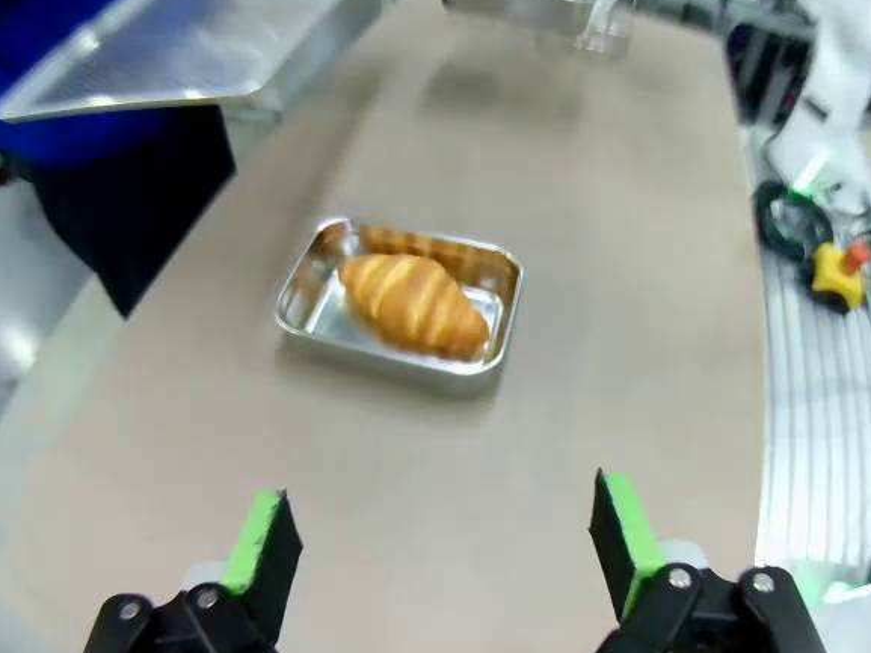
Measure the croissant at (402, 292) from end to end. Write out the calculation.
True size: about 12.8 cm
Edge pixels: (365, 255), (470, 360)
Size in pixels = sqrt((470 - 365)^2 + (360 - 255)^2) = 148 px
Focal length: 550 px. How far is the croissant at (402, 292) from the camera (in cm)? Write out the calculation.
Distance from the camera = focal length * true size / size in pixels = 550 * 12.8 / 148 = 47.6 cm
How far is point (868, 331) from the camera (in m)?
0.65
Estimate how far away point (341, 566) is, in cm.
36.3
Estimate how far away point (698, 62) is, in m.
0.79
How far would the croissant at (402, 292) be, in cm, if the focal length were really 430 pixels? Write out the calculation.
Distance from the camera = focal length * true size / size in pixels = 430 * 12.8 / 148 = 37.2 cm
